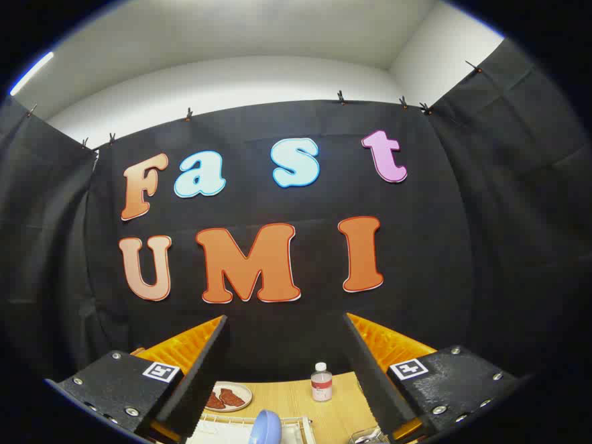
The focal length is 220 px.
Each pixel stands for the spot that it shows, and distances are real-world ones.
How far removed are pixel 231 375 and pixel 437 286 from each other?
862mm

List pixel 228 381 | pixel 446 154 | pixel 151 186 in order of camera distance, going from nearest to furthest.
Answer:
pixel 228 381, pixel 151 186, pixel 446 154

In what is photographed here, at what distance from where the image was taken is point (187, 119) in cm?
81.8

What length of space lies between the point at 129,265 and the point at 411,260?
3.525ft

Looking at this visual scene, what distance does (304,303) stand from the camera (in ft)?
2.171

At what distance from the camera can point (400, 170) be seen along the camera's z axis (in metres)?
0.789

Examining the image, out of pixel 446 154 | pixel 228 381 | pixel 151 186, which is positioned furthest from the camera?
pixel 446 154

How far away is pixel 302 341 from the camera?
2.066ft

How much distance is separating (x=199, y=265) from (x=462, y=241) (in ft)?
3.422

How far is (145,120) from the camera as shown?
0.854m

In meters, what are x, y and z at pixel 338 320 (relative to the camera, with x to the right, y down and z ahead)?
(0.146, 0.371, 0.652)

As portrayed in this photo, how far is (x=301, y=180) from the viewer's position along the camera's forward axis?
756 millimetres

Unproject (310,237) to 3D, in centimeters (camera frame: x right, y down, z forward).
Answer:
(4.8, 5.6, 71.1)

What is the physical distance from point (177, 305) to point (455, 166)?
1353 millimetres

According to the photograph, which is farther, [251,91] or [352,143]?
[251,91]

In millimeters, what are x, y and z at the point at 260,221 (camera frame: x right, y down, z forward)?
(-117, -2, 718)

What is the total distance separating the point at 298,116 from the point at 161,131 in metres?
0.633

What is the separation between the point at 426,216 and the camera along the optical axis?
74.9 centimetres

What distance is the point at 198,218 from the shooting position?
0.716 m

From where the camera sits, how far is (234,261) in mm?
682

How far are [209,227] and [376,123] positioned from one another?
0.846m

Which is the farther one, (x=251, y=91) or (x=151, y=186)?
(x=251, y=91)

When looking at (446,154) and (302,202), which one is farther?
(446,154)
